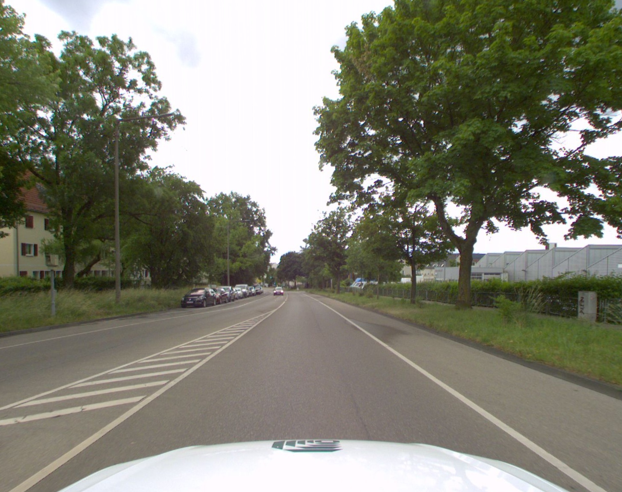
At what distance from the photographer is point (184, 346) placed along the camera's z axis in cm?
1062

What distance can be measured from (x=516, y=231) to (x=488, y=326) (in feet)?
20.2

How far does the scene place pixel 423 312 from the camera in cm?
1774

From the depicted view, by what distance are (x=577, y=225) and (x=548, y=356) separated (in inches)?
296

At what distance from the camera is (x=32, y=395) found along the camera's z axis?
601 centimetres

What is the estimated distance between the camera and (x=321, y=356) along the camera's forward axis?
29.5 feet

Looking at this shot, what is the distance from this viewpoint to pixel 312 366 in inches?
309

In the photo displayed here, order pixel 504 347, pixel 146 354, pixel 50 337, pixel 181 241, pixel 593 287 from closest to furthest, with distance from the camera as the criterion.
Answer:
pixel 504 347 → pixel 146 354 → pixel 50 337 → pixel 593 287 → pixel 181 241

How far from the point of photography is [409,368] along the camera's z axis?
761cm

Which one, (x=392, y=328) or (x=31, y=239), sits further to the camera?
(x=31, y=239)

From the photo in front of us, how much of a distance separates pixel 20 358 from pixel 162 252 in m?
31.2

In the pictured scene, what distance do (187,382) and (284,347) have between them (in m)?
3.88

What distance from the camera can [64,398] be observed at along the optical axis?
18.7 feet

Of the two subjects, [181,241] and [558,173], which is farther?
[181,241]

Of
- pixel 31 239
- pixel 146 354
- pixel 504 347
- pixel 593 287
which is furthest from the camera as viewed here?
pixel 31 239

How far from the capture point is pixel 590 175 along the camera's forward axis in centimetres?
1517

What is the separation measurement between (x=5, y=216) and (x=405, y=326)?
973 inches

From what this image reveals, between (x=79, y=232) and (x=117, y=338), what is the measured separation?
17.8 meters

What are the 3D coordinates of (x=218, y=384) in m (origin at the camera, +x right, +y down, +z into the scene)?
(-1.48, 2.19, 6.42)

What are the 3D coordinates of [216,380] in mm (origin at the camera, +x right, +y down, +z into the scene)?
(-1586, 2219, 6745)

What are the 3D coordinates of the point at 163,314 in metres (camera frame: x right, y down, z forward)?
(-8.39, 3.90, 23.11)

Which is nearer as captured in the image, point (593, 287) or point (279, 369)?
point (279, 369)

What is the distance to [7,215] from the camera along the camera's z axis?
84.1 ft
